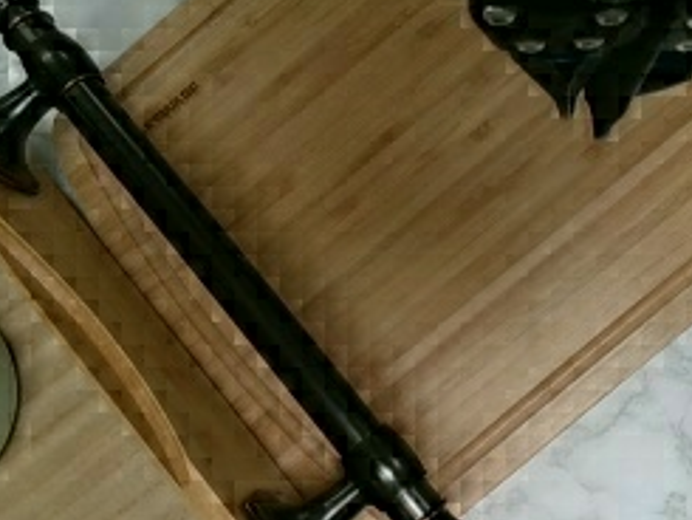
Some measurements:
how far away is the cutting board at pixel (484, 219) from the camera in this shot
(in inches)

16.9 in

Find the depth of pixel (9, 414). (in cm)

42.7 cm

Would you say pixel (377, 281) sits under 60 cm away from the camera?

Yes

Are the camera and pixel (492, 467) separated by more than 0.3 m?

Yes

